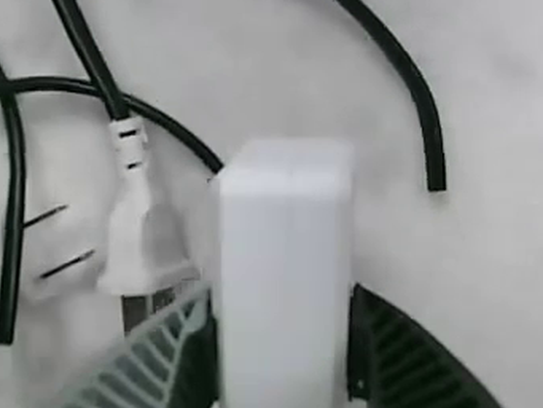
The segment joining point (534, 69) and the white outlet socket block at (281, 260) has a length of 7.0 centimetres.
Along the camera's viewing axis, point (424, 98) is 14.4 centimetres out.
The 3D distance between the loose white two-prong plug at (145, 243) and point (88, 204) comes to 1.8 centimetres.
